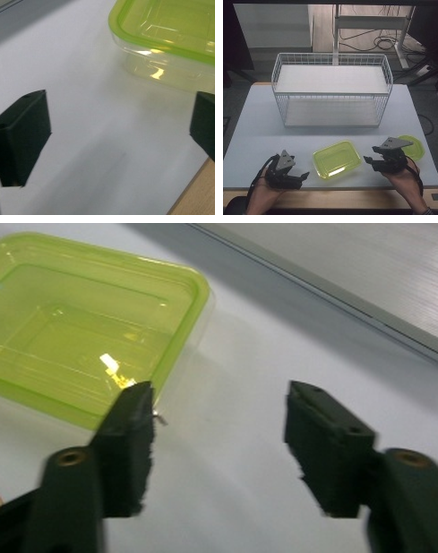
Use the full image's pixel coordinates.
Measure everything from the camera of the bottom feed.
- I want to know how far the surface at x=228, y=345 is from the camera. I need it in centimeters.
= 21.1
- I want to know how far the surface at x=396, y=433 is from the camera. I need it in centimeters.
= 18.1
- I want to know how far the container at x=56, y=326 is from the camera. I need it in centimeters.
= 21.3
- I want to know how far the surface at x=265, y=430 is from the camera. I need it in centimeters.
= 17.8
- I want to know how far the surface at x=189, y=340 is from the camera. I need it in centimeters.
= 21.2
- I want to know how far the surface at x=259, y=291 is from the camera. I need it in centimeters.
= 24.2
